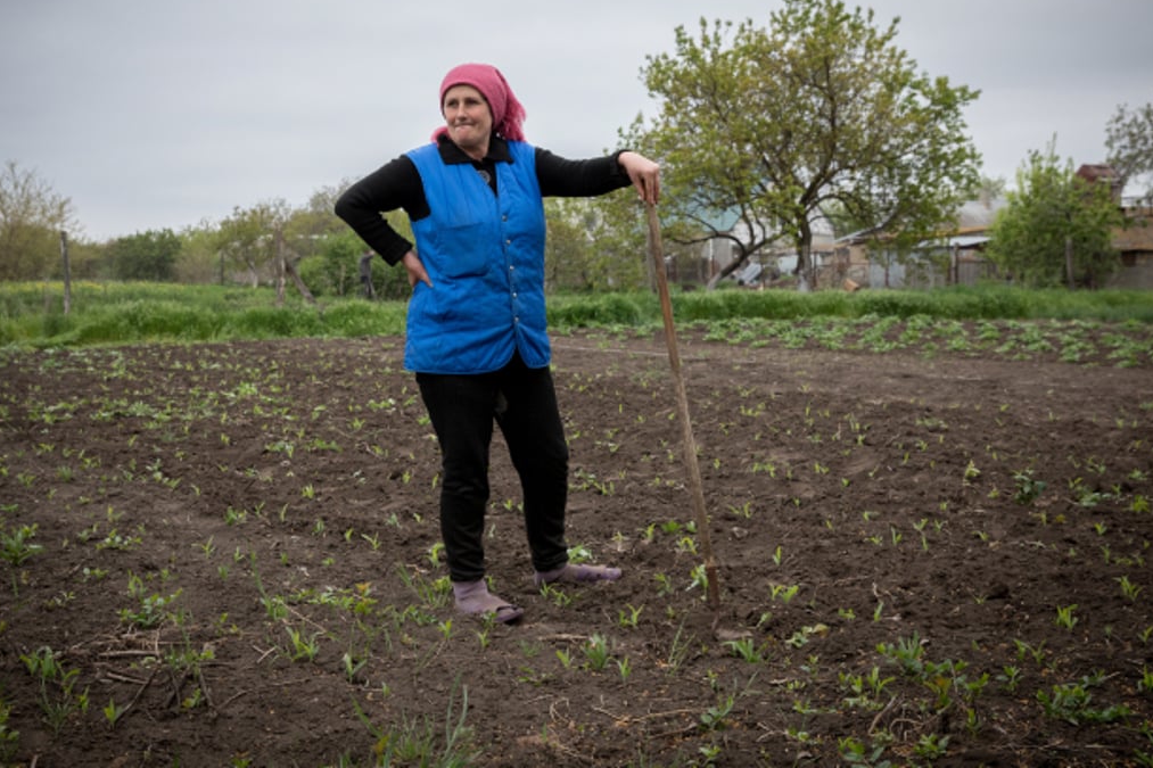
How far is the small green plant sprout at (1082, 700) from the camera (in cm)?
235.5
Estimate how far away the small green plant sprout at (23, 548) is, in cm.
358.8
